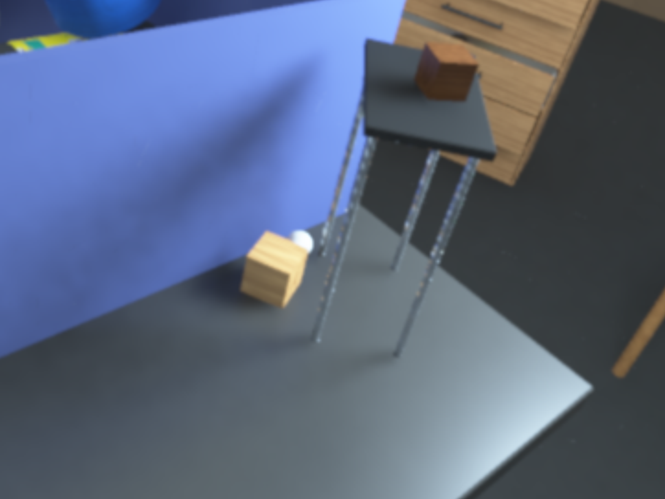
Find the distance between the surface at <434, 255> and the camera. Use meters.
about 0.539 meters
Distance from camera to the surface at <581, 98>: does it exceed 1.6 meters? True or false?
true
Between the surface at <318, 351> and the block seen at <445, 72>, what's closest to the camera?
the block seen at <445, 72>
What's the camera depth reading for the surface at <45, 276>, in meters?
about 0.505 meters
